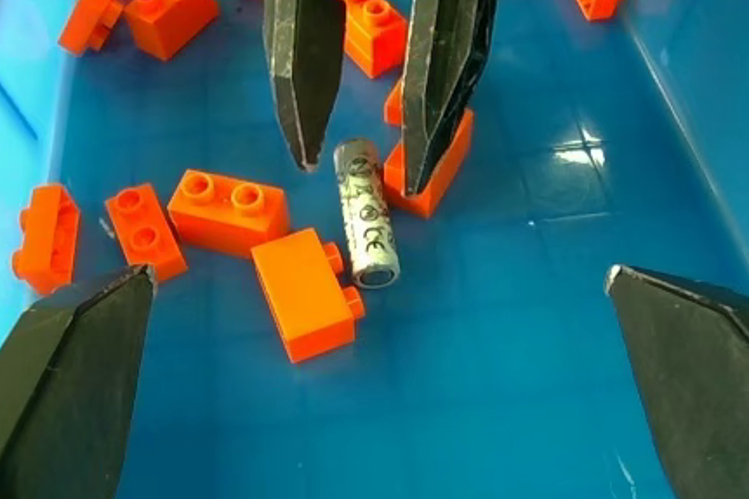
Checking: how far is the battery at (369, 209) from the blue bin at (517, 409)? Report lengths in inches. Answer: 2.7in
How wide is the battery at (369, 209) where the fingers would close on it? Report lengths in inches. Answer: 0.5in
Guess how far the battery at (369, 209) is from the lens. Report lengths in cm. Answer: 19.7cm
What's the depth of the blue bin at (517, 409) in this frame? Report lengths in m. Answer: 0.180m
